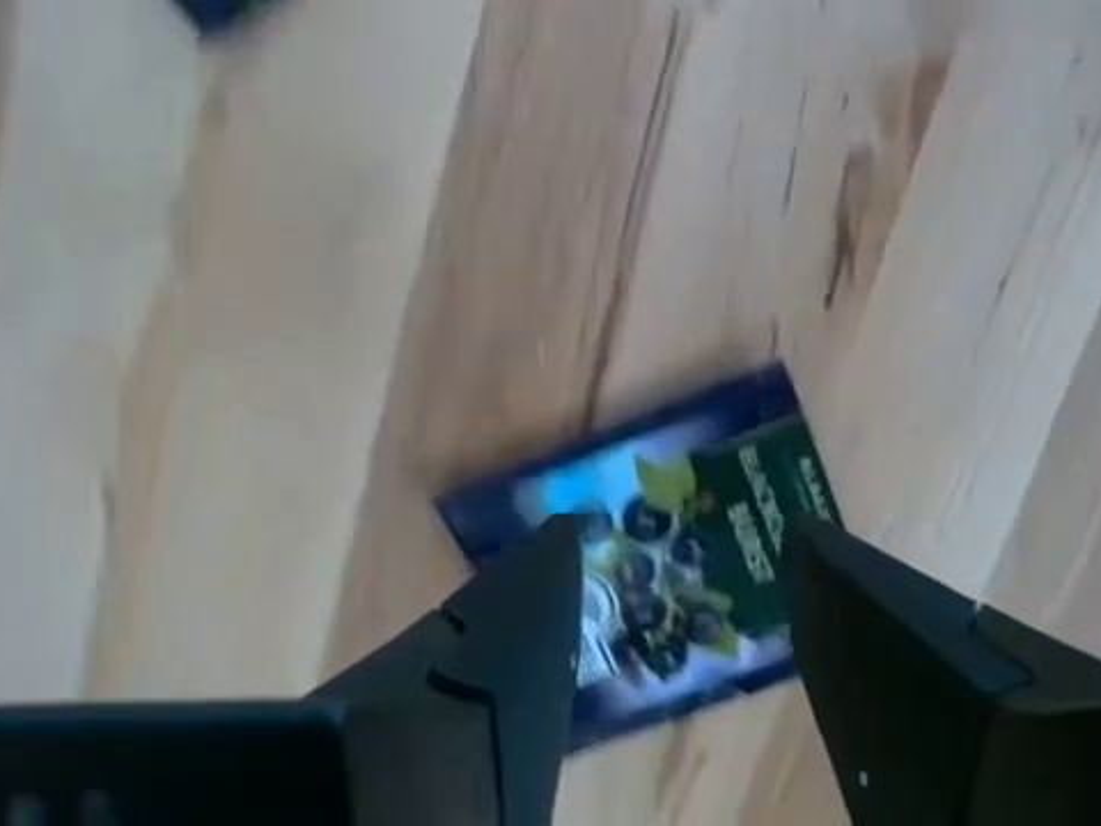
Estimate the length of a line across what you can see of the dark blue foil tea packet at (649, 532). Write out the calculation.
Actual size ≈ 5.9 cm
Edges: (609, 430), (717, 700)
Size in pixels = √((717 − 609)² + (700 − 430)²) = 291 px
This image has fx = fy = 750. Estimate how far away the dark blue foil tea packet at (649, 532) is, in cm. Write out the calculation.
Depth = focal length × actual size ÷ size in pixels = 750 × 5.9 ÷ 291 = 15.2 cm
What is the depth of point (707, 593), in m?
0.146
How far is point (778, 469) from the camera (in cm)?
14.5
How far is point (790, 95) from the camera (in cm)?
14.1
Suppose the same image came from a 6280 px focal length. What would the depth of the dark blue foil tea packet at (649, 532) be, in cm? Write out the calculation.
Depth = focal length × actual size ÷ size in pixels = 6280 × 5.9 ÷ 291 = 127.3 cm
